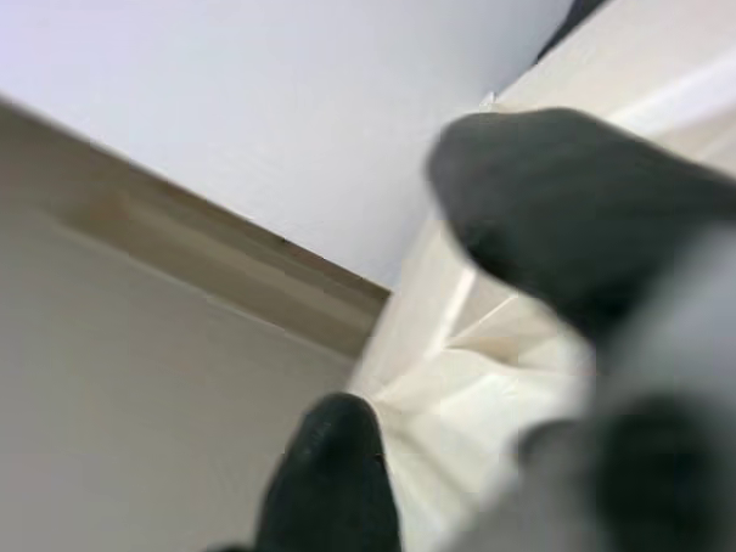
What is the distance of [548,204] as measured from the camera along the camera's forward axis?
66 mm

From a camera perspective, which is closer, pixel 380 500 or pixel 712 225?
pixel 712 225

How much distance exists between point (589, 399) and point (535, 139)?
0.044 metres

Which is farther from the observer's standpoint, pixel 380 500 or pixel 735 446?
pixel 380 500

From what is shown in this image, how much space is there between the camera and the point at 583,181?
6.5 cm

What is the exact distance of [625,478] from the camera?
5.9 cm

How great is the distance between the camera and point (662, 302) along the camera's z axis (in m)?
0.054

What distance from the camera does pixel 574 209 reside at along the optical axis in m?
0.063

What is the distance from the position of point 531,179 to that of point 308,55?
1.636 feet

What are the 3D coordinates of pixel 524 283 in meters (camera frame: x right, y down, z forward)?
(0.021, 0.001, 0.066)

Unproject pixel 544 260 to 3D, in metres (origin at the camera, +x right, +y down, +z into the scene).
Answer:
(0.022, -0.002, 0.061)

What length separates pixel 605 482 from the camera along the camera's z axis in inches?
2.43

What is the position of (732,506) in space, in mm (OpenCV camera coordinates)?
(37, 23, 50)

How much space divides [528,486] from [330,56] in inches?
20.09

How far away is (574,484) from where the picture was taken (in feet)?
0.224

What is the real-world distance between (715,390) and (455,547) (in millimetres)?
77

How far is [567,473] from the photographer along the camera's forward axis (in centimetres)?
7.2

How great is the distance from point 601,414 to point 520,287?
0.019 m

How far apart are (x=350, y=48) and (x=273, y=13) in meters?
0.083

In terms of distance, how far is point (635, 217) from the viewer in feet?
0.189
